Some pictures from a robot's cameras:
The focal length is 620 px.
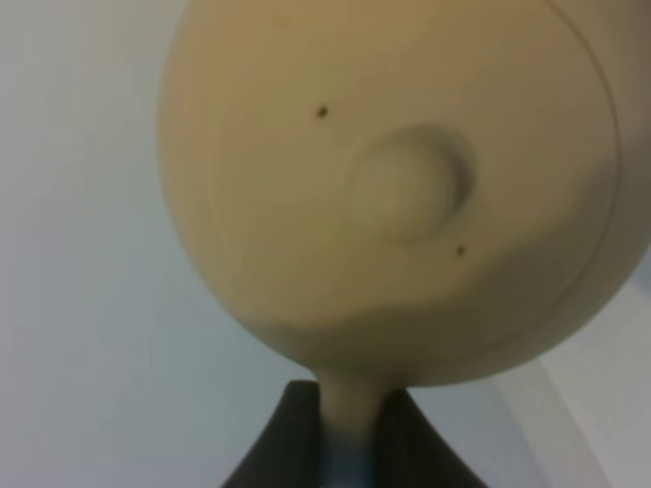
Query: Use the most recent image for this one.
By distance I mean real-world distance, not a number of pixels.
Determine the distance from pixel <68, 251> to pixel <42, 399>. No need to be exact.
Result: about 64 mm
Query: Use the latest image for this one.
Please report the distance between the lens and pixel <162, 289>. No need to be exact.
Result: about 246 mm
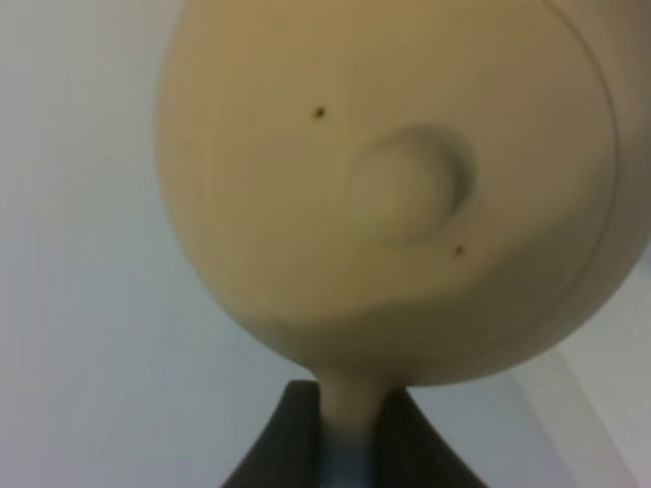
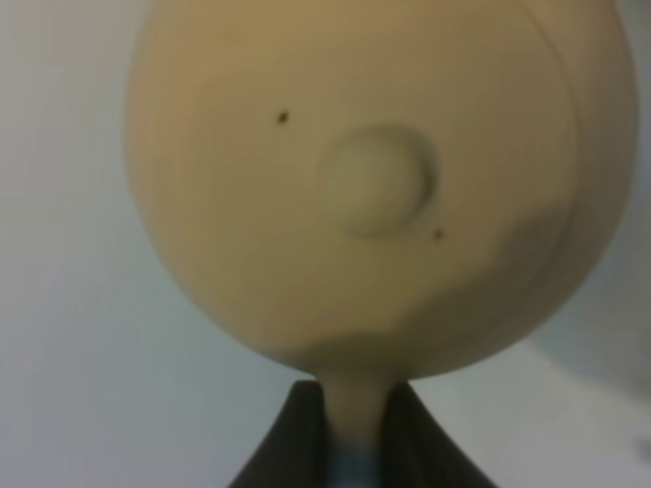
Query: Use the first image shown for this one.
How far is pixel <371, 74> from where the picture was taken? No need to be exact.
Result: about 77 mm
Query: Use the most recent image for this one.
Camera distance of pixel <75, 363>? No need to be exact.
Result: about 231 mm
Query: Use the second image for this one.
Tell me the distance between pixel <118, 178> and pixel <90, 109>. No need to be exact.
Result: about 26 mm
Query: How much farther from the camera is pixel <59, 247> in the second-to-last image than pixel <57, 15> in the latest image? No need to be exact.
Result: 34 mm
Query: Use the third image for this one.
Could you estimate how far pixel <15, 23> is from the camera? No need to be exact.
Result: about 199 mm
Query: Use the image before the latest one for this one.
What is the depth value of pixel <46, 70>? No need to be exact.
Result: about 212 mm
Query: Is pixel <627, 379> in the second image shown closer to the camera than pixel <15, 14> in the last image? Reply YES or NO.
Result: NO
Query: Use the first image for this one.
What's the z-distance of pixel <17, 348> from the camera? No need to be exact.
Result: about 241 mm
